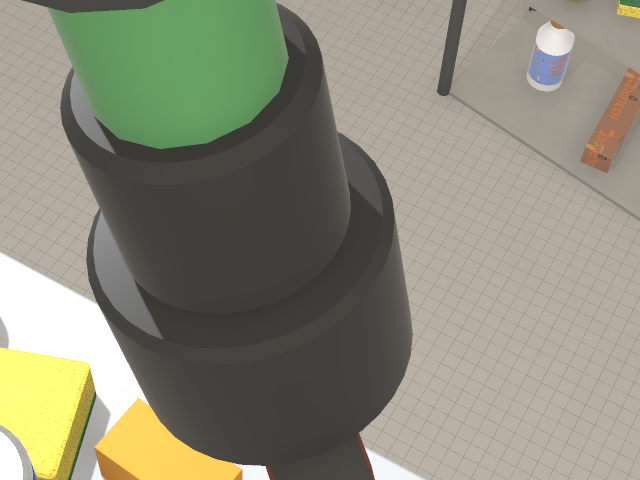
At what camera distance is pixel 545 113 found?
1.999m

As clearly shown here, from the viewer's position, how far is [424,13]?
83.71 inches

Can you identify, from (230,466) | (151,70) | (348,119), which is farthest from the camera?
(348,119)

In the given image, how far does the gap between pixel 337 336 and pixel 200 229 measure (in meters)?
0.046

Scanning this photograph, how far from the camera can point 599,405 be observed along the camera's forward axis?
171.2 centimetres

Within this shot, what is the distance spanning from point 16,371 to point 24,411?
0.085ft

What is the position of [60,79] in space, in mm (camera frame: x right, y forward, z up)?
(-420, 2011, 260)

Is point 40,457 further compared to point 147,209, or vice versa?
point 40,457

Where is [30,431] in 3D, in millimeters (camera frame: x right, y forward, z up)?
(-157, 675, -104)

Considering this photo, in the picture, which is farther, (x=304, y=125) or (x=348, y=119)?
(x=348, y=119)

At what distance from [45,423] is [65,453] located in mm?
20

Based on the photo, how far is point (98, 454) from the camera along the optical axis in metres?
0.675

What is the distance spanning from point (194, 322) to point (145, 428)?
41.6cm

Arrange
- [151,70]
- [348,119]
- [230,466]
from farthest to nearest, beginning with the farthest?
[348,119] → [230,466] → [151,70]

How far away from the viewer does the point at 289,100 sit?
242mm

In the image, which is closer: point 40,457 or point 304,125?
point 304,125

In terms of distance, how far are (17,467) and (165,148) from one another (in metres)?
0.385

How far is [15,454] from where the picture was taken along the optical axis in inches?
23.20

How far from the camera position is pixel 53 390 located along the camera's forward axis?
2.263 ft

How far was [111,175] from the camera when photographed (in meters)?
0.241

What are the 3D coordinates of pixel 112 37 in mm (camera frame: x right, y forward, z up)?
(-36, 217, 35)

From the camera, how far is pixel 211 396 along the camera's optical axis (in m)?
0.283

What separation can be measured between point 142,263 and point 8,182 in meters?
1.683
